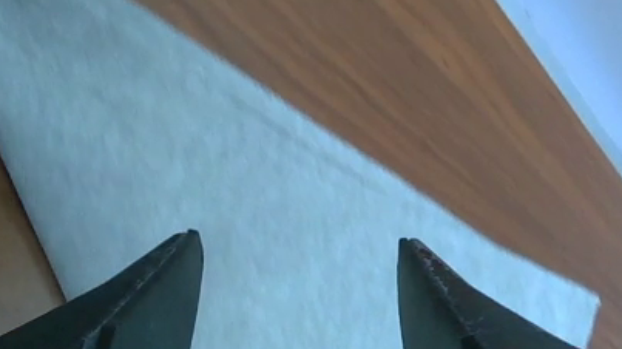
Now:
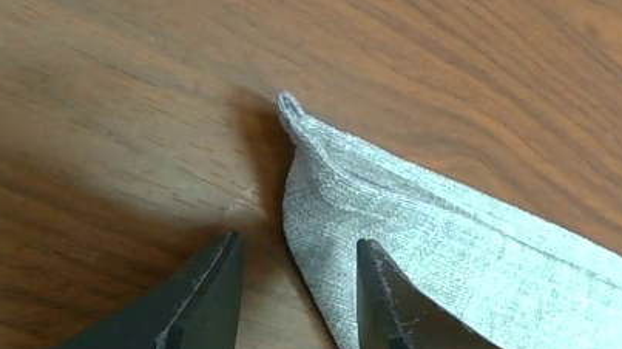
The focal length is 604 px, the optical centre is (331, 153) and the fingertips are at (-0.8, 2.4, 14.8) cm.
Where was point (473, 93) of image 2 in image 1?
out of view
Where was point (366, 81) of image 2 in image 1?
out of view
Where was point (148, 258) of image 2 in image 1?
out of view
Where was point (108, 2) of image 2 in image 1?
out of view
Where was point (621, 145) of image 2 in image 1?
[327, 28]
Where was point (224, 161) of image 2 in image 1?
out of view
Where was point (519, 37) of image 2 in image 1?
out of view
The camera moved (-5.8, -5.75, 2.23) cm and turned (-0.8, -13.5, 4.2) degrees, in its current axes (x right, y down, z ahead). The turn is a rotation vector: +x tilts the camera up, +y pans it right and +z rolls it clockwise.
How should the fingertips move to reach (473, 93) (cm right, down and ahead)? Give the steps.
Same point in image 1: out of view, so can't triangulate
Estimated depth ≈ 19.4 cm
Right of the camera = (x - centre x) × depth / focal length = (473 - 331) × 19.4 / 604 = 4.6 cm
Down from the camera = (y - centre y) × depth / focal length = (93 - 153) × 19.4 / 604 = -1.9 cm
Offset = (right, down, depth) - fingertips = (4.6, -1.9, 19.4) - (-0.8, 2.4, 14.8) = (5.4, -4.3, 4.6) cm
Between the fingers? no
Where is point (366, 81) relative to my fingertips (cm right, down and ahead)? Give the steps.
Same point in image 1: out of view, so can't triangulate
Estimated depth ≈ 17.3 cm
Right of the camera = (x - centre x) × depth / focal length = (366 - 331) × 17.3 / 604 = 1.0 cm
Down from the camera = (y - centre y) × depth / focal length = (81 - 153) × 17.3 / 604 = -2.1 cm
Offset = (right, down, depth) - fingertips = (1.0, -2.1, 17.3) - (-0.8, 2.4, 14.8) = (1.8, -4.5, 2.5) cm
Between the fingers? no
